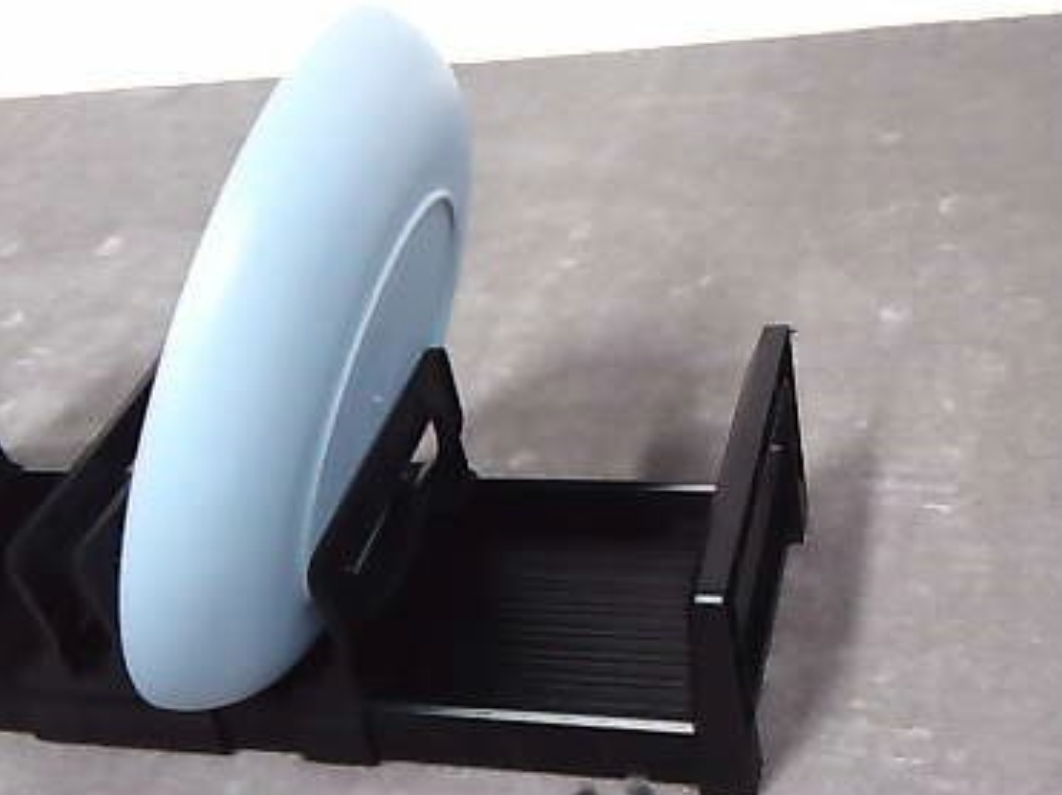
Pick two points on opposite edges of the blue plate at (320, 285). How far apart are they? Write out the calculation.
True size ~ 18.0 cm
Edges: (162, 704), (419, 37)
Size in pixels = sqrt((419 - 162)**2 + (704 - 37)**2) = 715 px
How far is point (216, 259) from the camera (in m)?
0.266
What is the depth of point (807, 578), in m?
0.417
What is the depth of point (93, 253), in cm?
67.7
